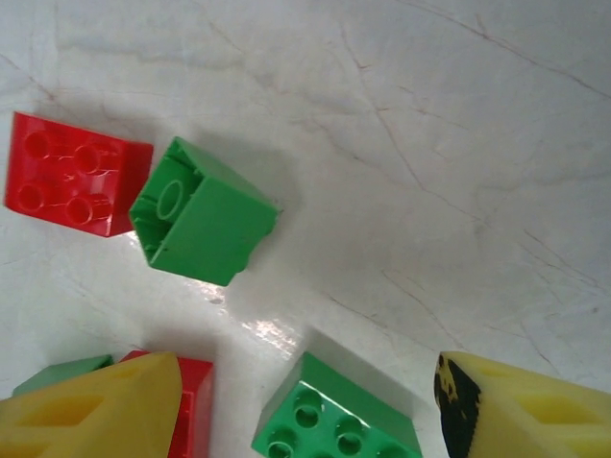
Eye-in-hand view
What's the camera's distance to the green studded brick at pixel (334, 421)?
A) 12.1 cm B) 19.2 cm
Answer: A
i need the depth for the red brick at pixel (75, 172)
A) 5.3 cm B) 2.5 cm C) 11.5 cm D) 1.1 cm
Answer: C
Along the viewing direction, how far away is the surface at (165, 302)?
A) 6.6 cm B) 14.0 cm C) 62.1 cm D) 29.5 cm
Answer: B
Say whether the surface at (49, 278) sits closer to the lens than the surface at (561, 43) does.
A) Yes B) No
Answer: B
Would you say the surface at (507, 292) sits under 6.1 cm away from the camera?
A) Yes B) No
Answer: B
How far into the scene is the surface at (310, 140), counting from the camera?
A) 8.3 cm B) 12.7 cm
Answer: B
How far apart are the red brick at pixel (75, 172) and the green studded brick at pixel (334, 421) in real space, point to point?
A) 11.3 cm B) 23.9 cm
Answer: A
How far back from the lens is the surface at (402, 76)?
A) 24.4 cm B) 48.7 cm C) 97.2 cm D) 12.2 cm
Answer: D
